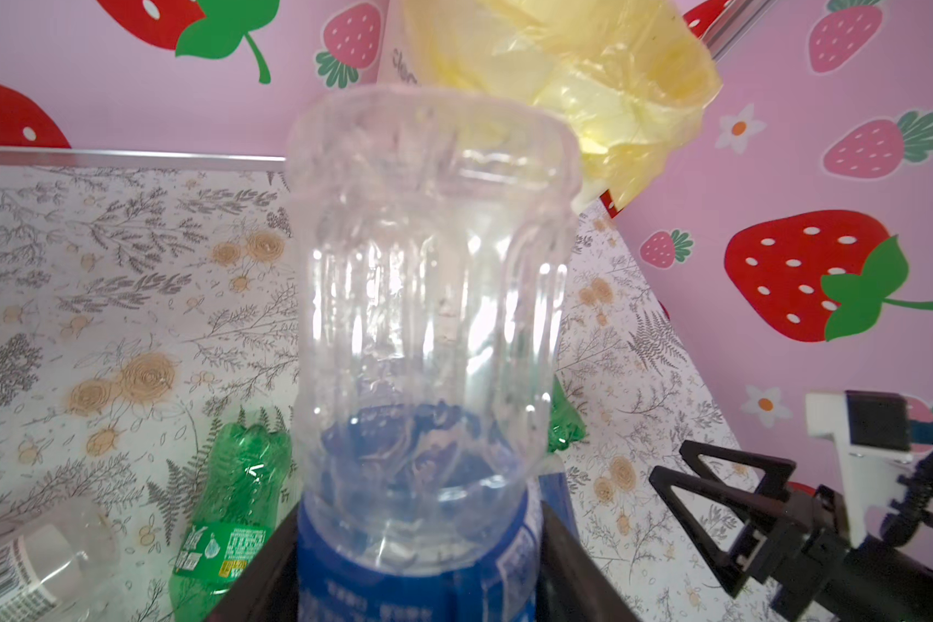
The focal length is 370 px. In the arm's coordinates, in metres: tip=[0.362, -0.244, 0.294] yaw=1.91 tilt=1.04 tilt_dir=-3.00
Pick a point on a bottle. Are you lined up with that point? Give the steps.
Bottle: pixel (232, 518)
Spot straight below the gripper: (317, 541)
Offset right in the image ≈ -0.067 m
Offset up in the image ≈ 0.013 m
Image right, in the arm's axes = (cos(yaw), sin(yaw)) = (cos(1.91), sin(1.91)) = (-0.333, 0.943)
Image up, in the arm's axes = (-sin(yaw), cos(yaw)) = (-0.943, -0.333)
Move = offset right × image right + offset up × image up = -0.067 × (-0.333, 0.943) + 0.013 × (-0.943, -0.333) = (0.010, -0.068) m
Goal = tip + move = (0.362, -0.244) + (0.010, -0.068) = (0.372, -0.312) m
Distance to move = √(0.010² + (-0.068)²) = 0.069 m
Lined up (within 0.02 m)? 0.069 ≥ 0.02, so no
